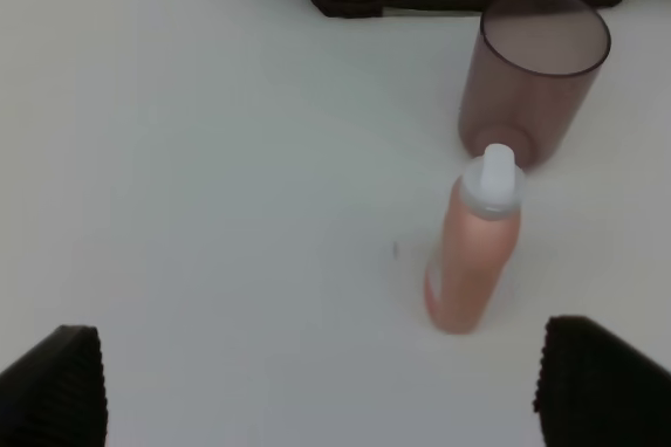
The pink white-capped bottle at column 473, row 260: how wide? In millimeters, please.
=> 34 millimeters.
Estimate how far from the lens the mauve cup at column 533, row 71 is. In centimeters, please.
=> 37.5 centimeters.
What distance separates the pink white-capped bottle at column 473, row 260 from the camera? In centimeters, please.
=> 33.4 centimeters.
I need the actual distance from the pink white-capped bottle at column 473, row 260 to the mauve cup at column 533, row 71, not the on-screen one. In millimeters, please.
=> 110 millimeters.
